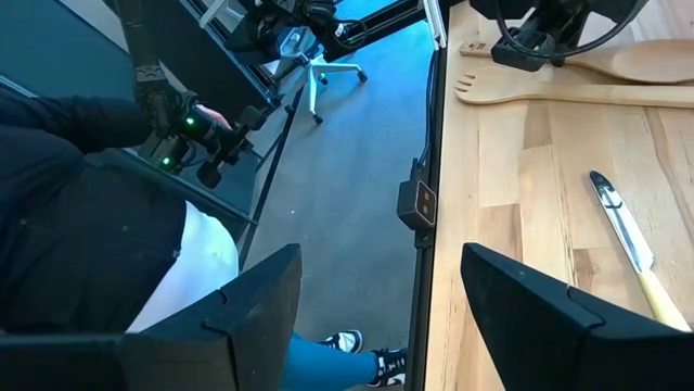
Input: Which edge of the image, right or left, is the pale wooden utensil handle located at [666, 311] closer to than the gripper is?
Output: Right
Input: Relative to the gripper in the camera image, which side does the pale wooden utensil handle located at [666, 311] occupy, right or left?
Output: Right
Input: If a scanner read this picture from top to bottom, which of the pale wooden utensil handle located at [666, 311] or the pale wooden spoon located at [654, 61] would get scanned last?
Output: The pale wooden utensil handle
